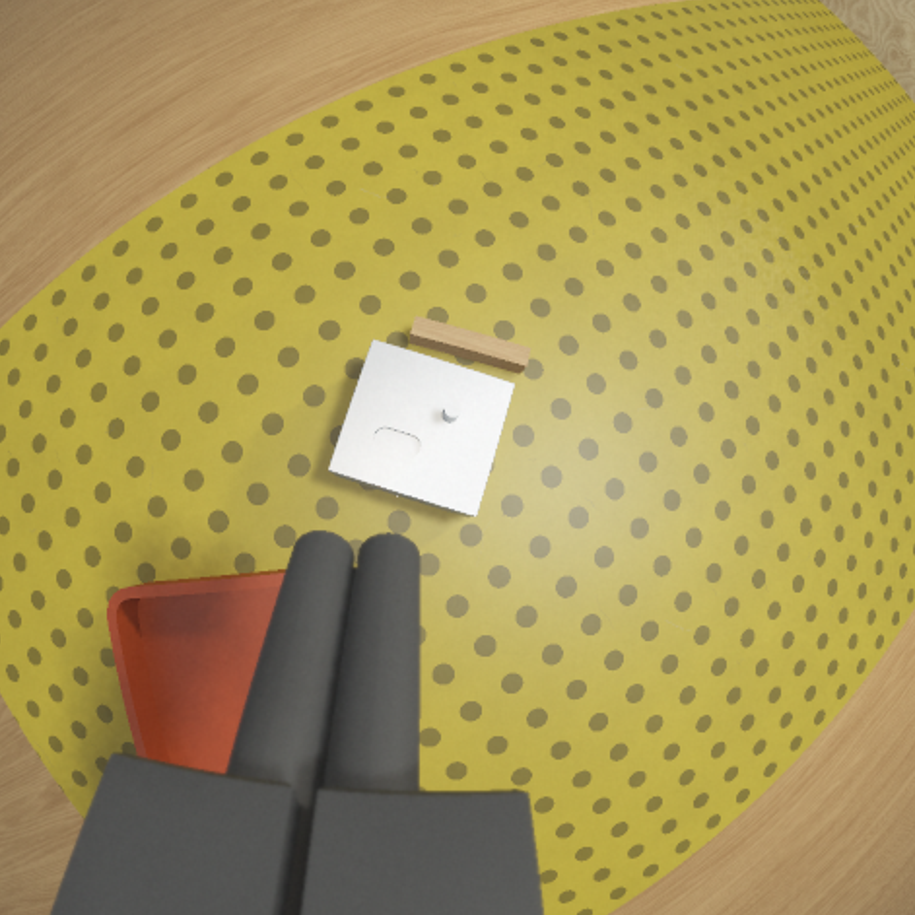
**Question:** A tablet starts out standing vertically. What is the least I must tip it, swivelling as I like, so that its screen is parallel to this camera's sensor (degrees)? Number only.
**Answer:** 80

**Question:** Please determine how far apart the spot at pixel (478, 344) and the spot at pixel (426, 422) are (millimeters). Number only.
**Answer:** 70

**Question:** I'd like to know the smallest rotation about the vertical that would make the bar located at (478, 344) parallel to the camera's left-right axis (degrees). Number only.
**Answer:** 14

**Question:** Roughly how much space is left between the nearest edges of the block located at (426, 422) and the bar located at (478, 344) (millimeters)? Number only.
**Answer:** 18

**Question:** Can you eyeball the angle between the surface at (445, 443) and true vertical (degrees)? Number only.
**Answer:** 90

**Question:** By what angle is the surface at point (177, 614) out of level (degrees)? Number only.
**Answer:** 0

